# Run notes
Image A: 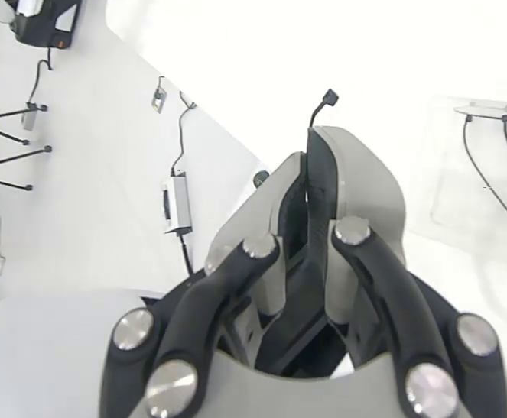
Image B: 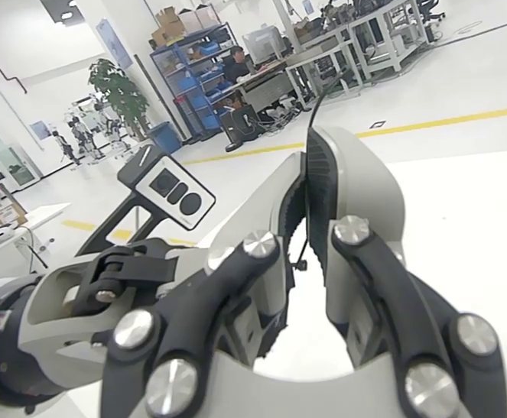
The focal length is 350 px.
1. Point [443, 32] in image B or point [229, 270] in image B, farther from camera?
Point [443, 32] in image B
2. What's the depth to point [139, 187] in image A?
2.03m
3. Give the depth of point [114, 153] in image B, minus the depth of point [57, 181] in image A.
3.12m
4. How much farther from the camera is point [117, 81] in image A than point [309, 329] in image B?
1.79m
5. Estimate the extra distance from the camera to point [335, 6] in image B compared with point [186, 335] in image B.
3.42m
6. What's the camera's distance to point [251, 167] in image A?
1.34m
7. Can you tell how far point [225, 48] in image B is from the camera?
4.20m
